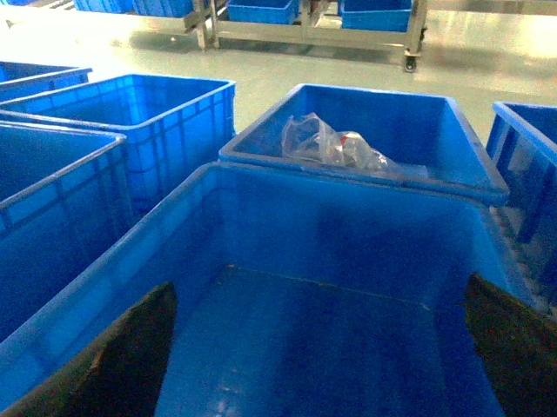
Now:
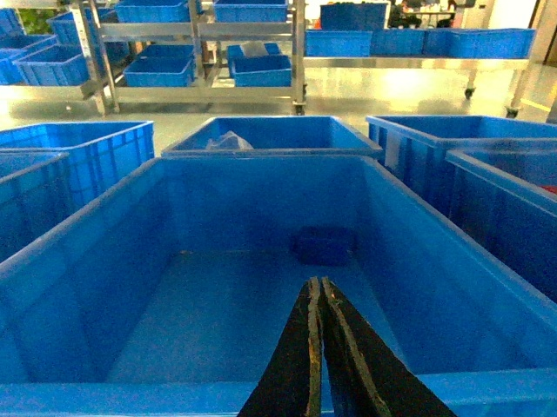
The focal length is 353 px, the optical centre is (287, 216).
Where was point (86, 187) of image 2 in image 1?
[148, 167]
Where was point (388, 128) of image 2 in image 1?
[521, 132]
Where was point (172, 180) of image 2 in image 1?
[227, 190]
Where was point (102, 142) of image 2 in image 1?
[170, 115]
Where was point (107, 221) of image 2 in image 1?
[120, 280]
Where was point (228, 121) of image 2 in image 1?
[319, 89]
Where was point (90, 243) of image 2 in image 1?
[89, 319]
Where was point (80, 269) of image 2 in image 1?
[69, 357]
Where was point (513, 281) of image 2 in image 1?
out of view
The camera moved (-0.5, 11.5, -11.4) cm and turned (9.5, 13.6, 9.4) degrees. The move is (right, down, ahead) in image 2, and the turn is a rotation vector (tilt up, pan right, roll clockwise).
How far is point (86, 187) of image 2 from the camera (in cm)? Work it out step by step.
In image 1: (148, 167)
Lens distortion: small
With the camera's turn undone = (148, 167) rotated by (-9.5, -13.6, -9.4) degrees = (38, 257)
Parallax in y = 257 - 187 = 70 px
Pixels from centre = 257 - 216 = 41 px
Depth = (focal length * move down - pixels from centre * move ahead) / parallax = (353 * 11.5 - 41 * (-11.4)) / 70 = (4059.5 - (-467.4)) / 70 = 4526.9 / 70 = 64.7 cm
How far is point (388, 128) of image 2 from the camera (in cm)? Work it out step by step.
In image 1: (521, 132)
Lens distortion: small
With the camera's turn undone = (521, 132) rotated by (-9.5, -13.6, -9.4) degrees = (401, 172)
Parallax in y = 172 - 128 = 44 px
Pixels from centre = 172 - 216 = -44 px
Depth = (focal length * move down - pixels from centre * move ahead) / parallax = (353 * 11.5 - (-44) * (-11.4)) / 44 = (4059.5 - 501.6) / 44 = 3557.9 / 44 = 80.9 cm
